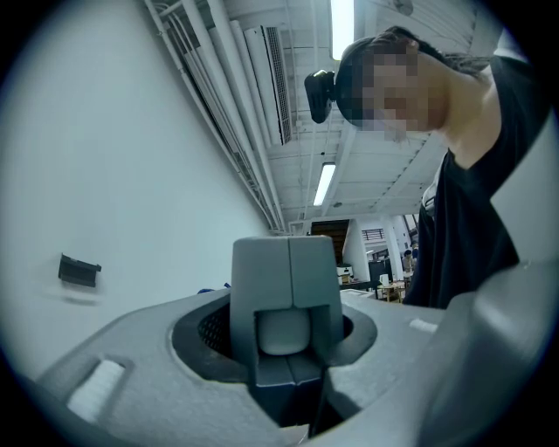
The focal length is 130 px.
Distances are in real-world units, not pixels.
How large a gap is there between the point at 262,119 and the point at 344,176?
6.420ft

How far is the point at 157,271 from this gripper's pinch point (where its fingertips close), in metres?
0.905

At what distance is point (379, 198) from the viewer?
3.125 meters

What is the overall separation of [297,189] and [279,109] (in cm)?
179.4

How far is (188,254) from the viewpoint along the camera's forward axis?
0.899 m

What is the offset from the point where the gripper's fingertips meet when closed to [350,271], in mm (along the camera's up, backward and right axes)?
(-1551, -3547, 2373)

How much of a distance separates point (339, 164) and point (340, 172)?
18.9 centimetres

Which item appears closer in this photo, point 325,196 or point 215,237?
point 215,237

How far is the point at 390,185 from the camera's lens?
2551mm

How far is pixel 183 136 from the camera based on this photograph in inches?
33.74

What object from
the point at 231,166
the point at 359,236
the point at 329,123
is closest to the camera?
the point at 329,123

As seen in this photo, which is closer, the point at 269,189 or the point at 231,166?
the point at 231,166

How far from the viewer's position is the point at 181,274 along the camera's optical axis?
0.794 metres

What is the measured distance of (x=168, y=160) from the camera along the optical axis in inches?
28.86

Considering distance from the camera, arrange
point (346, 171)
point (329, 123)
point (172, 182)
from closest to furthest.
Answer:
point (172, 182) < point (329, 123) < point (346, 171)

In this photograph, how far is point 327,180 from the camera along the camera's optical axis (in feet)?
6.462

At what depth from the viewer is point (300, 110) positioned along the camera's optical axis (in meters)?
1.292

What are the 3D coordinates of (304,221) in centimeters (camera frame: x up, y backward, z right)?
(-0.9, -375.5, 85.6)

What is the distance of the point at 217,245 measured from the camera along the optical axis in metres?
1.315

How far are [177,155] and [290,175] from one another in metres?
1.925

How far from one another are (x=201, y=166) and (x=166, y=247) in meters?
0.815

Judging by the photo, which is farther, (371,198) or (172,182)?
(371,198)

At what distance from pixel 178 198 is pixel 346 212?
401.6cm

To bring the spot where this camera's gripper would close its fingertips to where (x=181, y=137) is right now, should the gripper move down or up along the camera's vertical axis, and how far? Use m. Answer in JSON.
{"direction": "up", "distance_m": 0.733}

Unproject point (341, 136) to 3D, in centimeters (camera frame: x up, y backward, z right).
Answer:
(119.2, -155.6, 94.6)

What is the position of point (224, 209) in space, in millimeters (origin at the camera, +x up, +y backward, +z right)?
(134, -1542, -605)

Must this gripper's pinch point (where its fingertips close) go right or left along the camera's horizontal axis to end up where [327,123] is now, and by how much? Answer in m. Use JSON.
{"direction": "right", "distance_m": 0.688}
